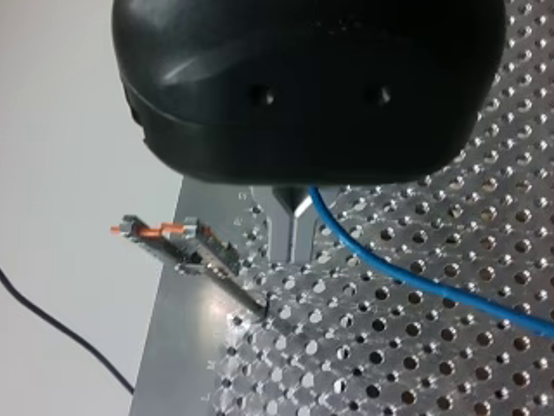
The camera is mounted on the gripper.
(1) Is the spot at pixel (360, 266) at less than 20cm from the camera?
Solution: Nope.
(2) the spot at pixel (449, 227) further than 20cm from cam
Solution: Yep.
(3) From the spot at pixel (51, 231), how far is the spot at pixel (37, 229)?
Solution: 3.3cm.
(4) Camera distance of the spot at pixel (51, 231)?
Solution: 99.3cm.
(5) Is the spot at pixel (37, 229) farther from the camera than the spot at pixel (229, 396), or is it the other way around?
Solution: The spot at pixel (37, 229).
